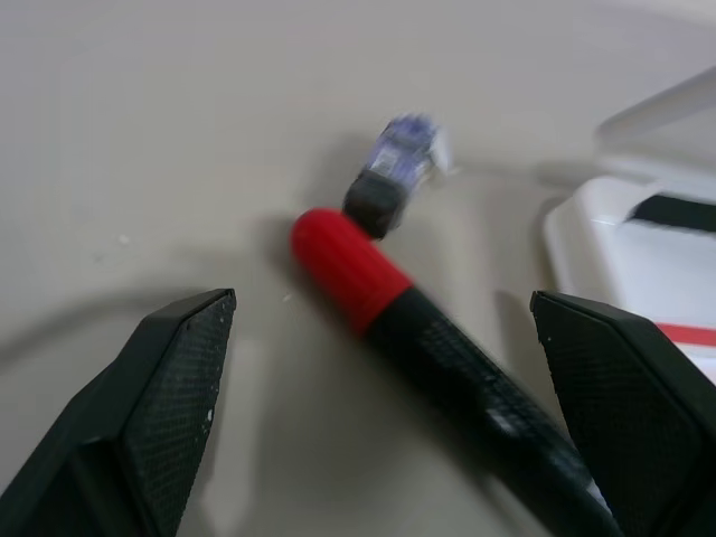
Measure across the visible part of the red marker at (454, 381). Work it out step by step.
Real span ≈ 1.6 cm
Endpoints: (431, 404), (484, 353)
Apparent span = √((484 − 431)² + (404 − 353)²) = 74 px
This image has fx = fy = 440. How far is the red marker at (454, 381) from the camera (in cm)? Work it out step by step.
Depth = focal length × real span ÷ apparent span = 440 × 1.6 ÷ 74 = 9.5 cm
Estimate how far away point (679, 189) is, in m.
0.130
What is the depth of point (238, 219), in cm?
11.9
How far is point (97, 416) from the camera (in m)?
0.058
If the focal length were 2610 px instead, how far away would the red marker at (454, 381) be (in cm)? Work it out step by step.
Depth = focal length × real span ÷ apparent span = 2610 × 1.6 ÷ 74 = 56.4 cm
